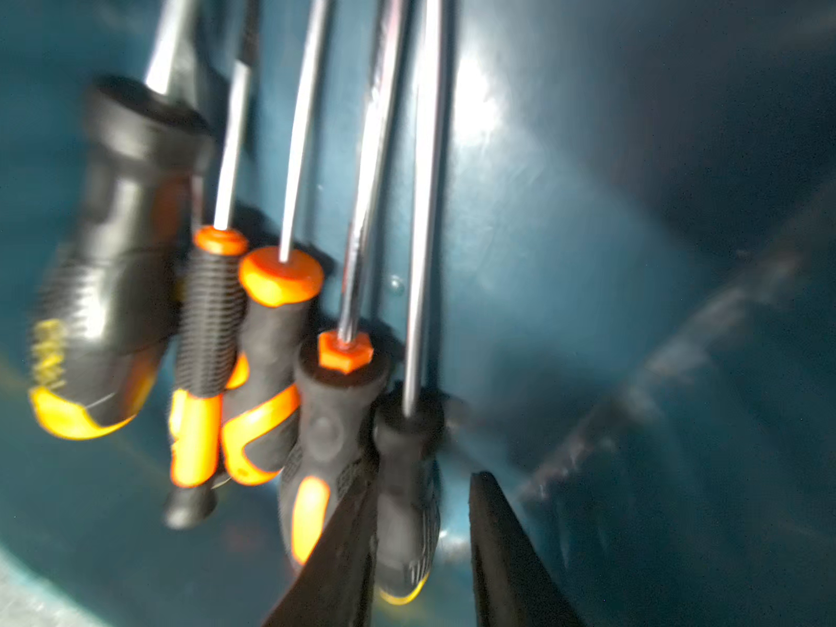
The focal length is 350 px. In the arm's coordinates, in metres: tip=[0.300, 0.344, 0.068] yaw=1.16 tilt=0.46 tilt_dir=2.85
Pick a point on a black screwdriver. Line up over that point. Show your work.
Black screwdriver: at (406, 488)
Spot straight below the gripper: (438, 480)
Error right in the picture: about -0.009 m
Error up in the picture: about 0.001 m
Picture right, in the arm's axes = (cos(yaw), sin(yaw)) = (cos(1.16), sin(1.16)) = (0.399, 0.917)
Picture up, in the arm's axes = (-sin(yaw), cos(yaw)) = (-0.917, 0.399)
Move = error right * picture right + error up * picture up = -0.009 * (0.399, 0.917) + 0.001 * (-0.917, 0.399) = (-0.005, -0.008) m
Goal = tip + move = (0.300, 0.344) + (-0.005, -0.008) = (0.295, 0.336) m
Length of the move = sqrt((-0.005)^2 + (-0.008)^2) = 0.009 m
Already lined up (within 0.02 m)? 0.009 < 0.02, so yes
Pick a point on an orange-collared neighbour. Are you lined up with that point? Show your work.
Orange-collared neighbour: at (329, 433)
Spot straight below the gripper: (438, 480)
Error right in the picture: about -0.030 m
Error up in the picture: about 0.019 m
Picture right, in the arm's axes = (cos(yaw), sin(yaw)) = (cos(1.16), sin(1.16)) = (0.399, 0.917)
Picture up, in the arm's axes = (-sin(yaw), cos(yaw)) = (-0.917, 0.399)
Move = error right * picture right + error up * picture up = -0.030 * (0.399, 0.917) + 0.019 * (-0.917, 0.399) = (-0.029, -0.020) m
Goal = tip + move = (0.300, 0.344) + (-0.029, -0.020) = (0.271, 0.324) m
Length of the move = sqrt((-0.029)^2 + (-0.020)^2) = 0.035 m
Lined up (within 0.02 m)? 0.035 >= 0.02, so no
